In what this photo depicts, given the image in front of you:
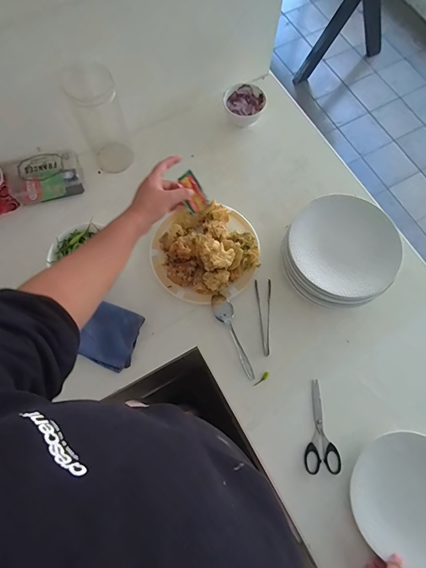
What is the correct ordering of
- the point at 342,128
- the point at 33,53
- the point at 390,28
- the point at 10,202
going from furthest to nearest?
the point at 390,28 > the point at 342,128 > the point at 10,202 > the point at 33,53

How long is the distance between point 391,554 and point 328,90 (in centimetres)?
224.1

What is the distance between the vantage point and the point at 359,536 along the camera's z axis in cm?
58.5

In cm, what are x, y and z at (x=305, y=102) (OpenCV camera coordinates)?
(55.2, -109.0, 208.9)

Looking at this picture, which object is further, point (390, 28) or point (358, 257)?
point (390, 28)

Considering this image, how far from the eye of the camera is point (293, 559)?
284mm

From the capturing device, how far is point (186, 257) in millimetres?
680

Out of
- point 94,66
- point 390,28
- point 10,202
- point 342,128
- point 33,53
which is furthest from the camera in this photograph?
point 390,28

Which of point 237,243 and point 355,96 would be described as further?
point 355,96

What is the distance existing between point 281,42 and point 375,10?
650 millimetres

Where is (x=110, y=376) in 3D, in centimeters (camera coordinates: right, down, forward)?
(-19.3, 17.4, 65.3)

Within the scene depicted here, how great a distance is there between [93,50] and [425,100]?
2097mm

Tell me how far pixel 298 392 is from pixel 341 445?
118 mm

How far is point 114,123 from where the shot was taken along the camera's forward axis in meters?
0.78

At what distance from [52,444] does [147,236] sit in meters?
0.55

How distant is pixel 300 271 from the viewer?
0.64 metres

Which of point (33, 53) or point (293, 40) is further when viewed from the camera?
point (293, 40)

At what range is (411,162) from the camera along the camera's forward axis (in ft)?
6.01

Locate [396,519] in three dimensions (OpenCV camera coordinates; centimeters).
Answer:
(30.3, 39.1, 58.8)

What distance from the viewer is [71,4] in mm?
542

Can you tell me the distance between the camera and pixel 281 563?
0.873ft

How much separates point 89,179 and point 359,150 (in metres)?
1.56

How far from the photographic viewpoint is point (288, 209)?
2.591 feet
